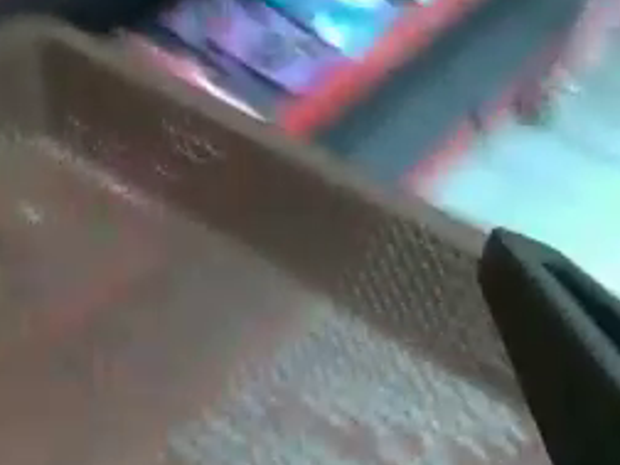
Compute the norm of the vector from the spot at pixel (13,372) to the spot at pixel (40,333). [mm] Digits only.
29

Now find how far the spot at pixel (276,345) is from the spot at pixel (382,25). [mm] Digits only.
635

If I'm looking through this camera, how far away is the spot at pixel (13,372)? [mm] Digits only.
430

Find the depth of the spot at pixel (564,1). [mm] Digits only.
1655

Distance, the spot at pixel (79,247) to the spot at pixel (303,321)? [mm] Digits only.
145

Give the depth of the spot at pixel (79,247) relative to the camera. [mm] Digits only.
489

